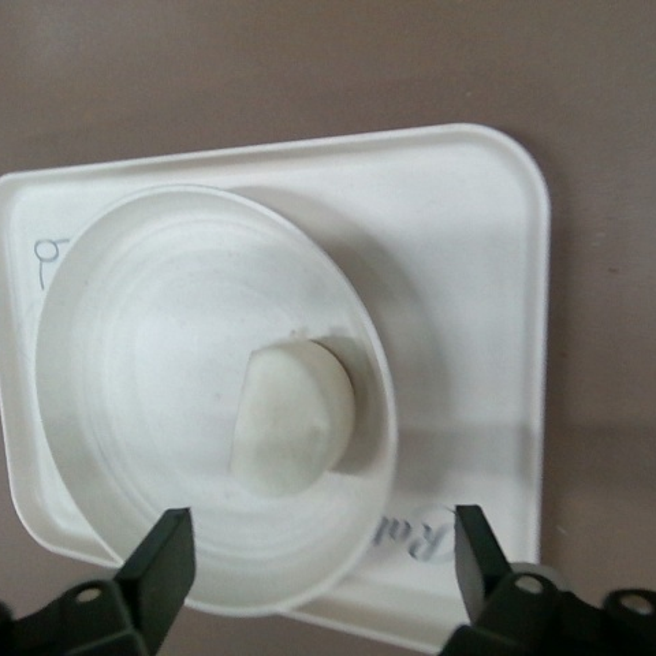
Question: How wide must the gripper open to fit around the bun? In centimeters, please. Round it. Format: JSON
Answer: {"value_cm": 5}

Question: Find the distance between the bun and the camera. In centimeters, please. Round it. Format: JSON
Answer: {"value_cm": 22}

